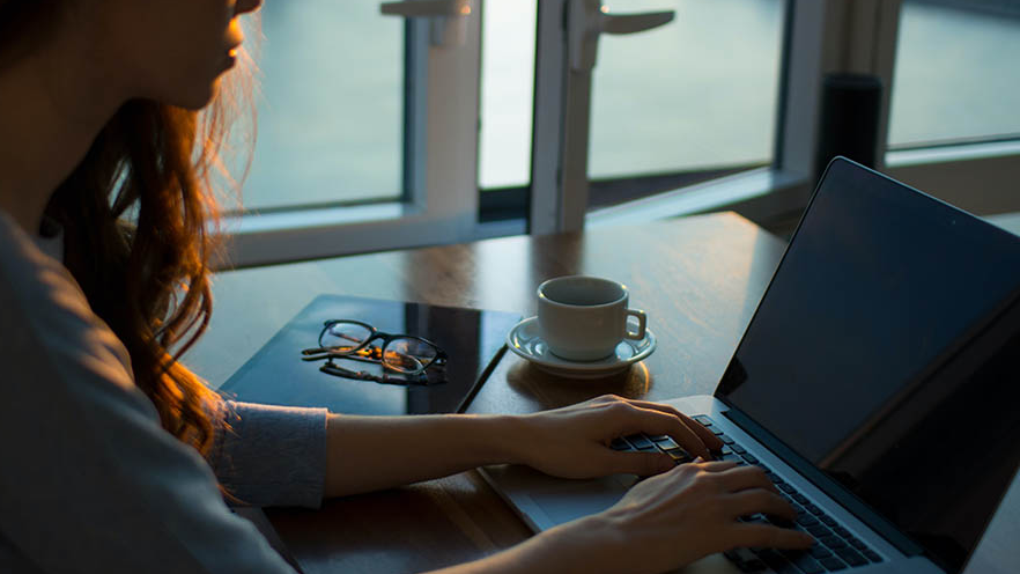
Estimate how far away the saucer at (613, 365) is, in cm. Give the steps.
Edge pixels: (506, 338), (650, 355)
Actual span ≈ 14.5 cm
Span in pixels = sqrt((650 - 506)^2 + (355 - 338)^2) = 145 px
Focal length ≈ 1090 px
Depth = focal length * actual span / span in pixels = 1090 * 14.5 / 145 = 109.0 cm
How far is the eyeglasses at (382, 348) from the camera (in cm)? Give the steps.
Edge pixels: (301, 351), (444, 379)
Actual span ≈ 14.9 cm
Span in pixels = sqrt((444 - 301)^2 + (379 - 351)^2) = 146 px
Depth = focal length * actual span / span in pixels = 1090 * 14.9 / 146 = 111.2 cm
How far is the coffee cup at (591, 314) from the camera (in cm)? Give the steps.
Edge pixels: (536, 319), (647, 319)
Actual span ≈ 10.9 cm
Span in pixels = 647 - 536 = 111 px
Depth = focal length * actual span / span in pixels = 1090 * 10.9 / 111 = 107.0 cm
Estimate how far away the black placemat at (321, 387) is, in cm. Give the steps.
Edge pixels: (221, 389), (518, 318)
Actual span ≈ 30.8 cm
Span in pixels = sqrt((518 - 221)^2 + (389 - 318)^2) = 305 px
Depth = focal length * actual span / span in pixels = 1090 * 30.8 / 305 = 110.1 cm
